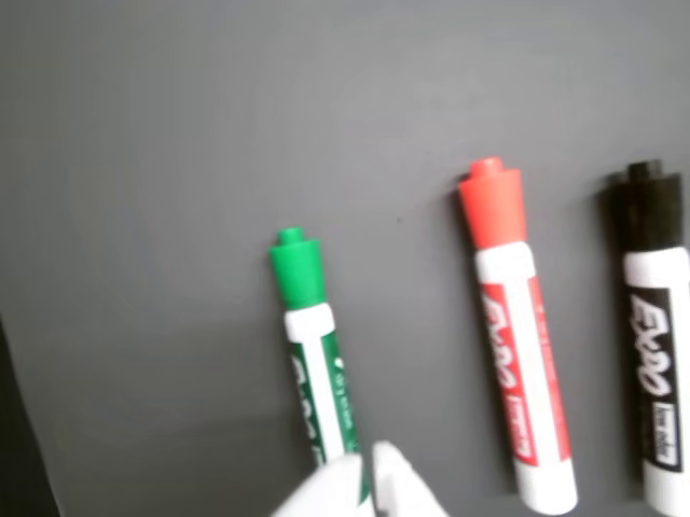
green marker visible? yes
From this vantage point, how far off is the surface at (431, 33)? A rough figure will do. Spell it out. five inches
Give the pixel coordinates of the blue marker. not in view
